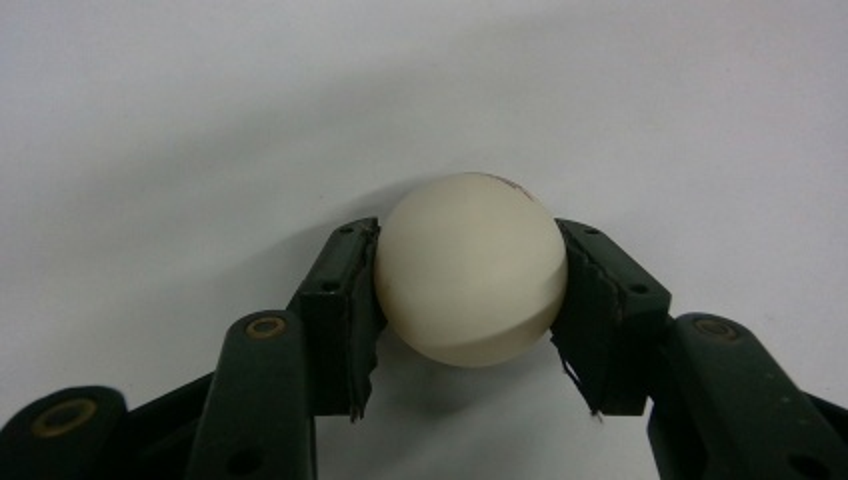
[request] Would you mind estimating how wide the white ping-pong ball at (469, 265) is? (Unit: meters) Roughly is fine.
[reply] Best guess: 0.03 m.
